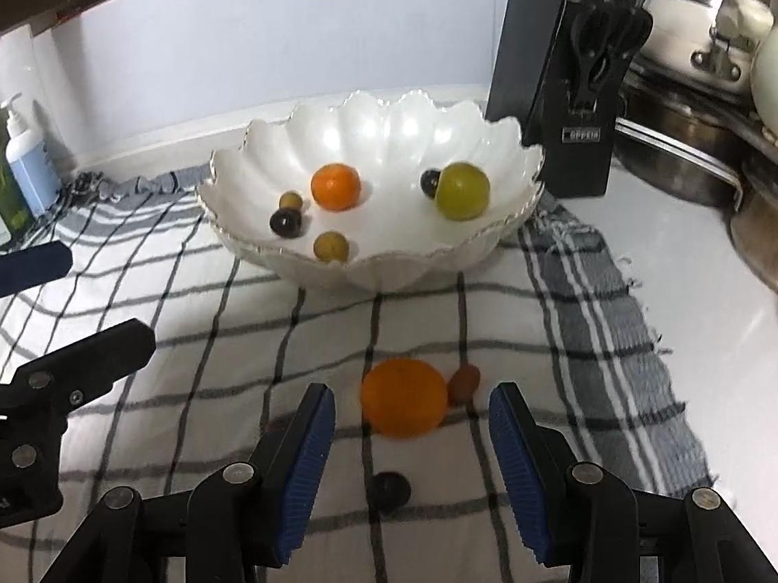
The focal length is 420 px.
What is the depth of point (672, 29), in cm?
31.5
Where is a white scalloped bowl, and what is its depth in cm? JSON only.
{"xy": [399, 239], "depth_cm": 34.0}
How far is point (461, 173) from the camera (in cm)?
33.1
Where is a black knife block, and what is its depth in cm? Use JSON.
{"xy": [563, 54], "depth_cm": 29.4}
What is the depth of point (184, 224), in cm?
38.3
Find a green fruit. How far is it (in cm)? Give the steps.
Position in the image: (464, 186)
Edges: (462, 162), (462, 220)
Apparent size = 220 - 162 = 58 px
Real size ≈ 4.8 cm
Distance = focal length · real size / apparent size = 420 · 4.8 / 58 = 34.8 cm
